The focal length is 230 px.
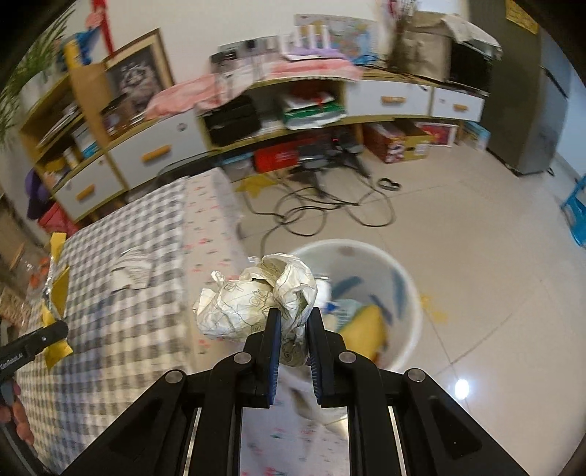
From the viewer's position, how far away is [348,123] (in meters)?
0.782

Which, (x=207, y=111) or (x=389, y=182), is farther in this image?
(x=389, y=182)

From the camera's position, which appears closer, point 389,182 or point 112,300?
point 112,300

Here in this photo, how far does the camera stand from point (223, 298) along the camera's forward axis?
124 millimetres

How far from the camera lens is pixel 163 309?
0.246 metres

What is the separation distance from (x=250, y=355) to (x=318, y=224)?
2.205ft

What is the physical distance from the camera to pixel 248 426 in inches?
6.50

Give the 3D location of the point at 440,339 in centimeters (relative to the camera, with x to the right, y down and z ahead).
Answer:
(37.2, 20.9, 46.1)

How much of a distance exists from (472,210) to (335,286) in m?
0.771

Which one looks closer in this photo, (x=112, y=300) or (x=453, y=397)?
(x=112, y=300)

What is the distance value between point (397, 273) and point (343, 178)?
0.702 meters

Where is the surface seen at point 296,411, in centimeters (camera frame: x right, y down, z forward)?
(0.2, 15.7, 19.2)

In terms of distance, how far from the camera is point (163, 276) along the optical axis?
27.7cm

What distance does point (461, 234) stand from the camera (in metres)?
0.635

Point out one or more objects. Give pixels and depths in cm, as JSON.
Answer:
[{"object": "white bin", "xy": [407, 293], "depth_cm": 23.1}, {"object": "folded printed sheet", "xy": [133, 273], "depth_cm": 27.1}, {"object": "crumpled paper ball", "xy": [256, 300], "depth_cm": 12.5}]

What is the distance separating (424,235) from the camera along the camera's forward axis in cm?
65.2

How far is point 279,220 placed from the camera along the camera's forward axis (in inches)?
29.79

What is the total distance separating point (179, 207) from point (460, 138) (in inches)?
63.85
